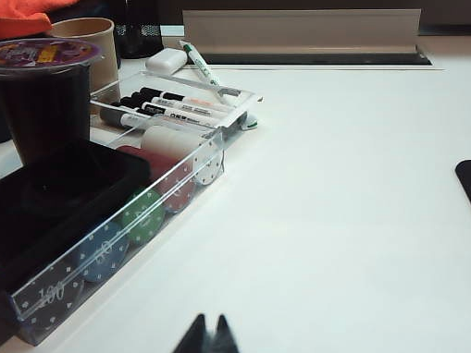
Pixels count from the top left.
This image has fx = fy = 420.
The left/right gap between the gripper fingers and the dark sealed cup measures 14 cm to the left.
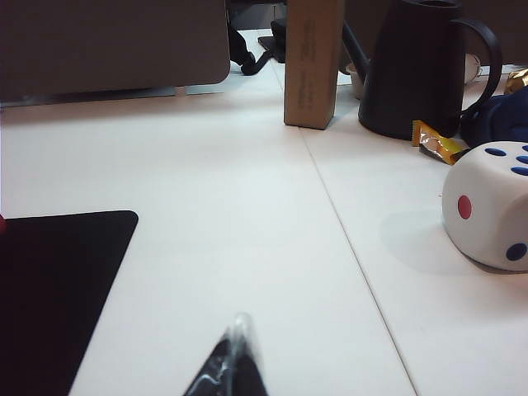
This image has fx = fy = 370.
The left/right gap between the gripper fingers and the big white dice at pixel (490, 203) measures 17 cm to the right.
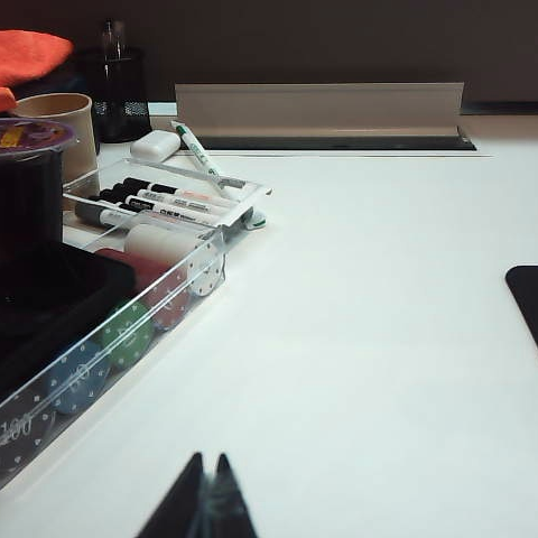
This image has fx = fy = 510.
The left/right gap between the gripper fingers and the dark cup measures 15 cm to the left.
